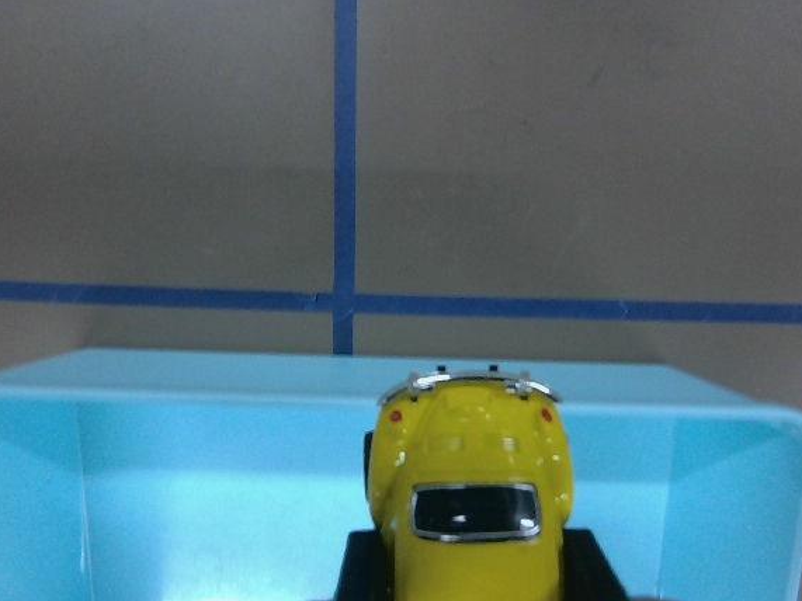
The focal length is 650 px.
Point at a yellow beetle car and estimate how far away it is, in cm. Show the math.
Pixel: (469, 490)
Edges: (372, 518), (566, 518)
Apparent size = 566 − 372 = 194 px
Actual size ≈ 4.4 cm
Depth = focal length × actual size ÷ apparent size = 650 × 4.4 ÷ 194 = 14.7 cm
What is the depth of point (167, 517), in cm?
33.6
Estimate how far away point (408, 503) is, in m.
0.138
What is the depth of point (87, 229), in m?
0.312
